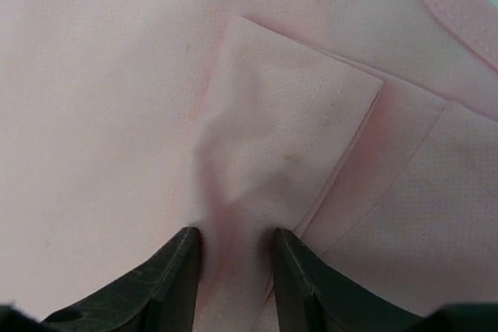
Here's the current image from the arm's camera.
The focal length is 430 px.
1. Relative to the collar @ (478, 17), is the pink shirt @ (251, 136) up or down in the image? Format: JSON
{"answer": "down"}
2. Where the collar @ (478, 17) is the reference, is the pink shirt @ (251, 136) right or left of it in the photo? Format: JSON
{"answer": "left"}
